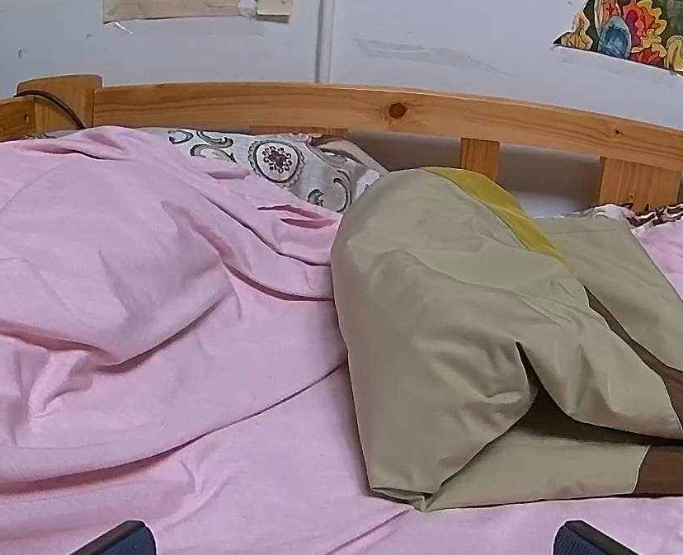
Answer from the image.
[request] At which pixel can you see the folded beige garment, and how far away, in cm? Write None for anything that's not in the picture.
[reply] 480,345, 31 cm
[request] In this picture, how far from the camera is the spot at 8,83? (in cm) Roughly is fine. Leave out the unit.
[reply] 78
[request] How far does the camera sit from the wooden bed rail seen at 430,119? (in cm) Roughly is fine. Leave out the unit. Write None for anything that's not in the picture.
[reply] 74
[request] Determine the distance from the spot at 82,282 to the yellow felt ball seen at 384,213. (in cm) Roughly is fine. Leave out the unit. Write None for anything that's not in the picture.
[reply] None
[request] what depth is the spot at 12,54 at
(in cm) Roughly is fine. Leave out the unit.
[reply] 77
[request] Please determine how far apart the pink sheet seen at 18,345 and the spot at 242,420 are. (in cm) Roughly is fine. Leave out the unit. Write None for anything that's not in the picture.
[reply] 15
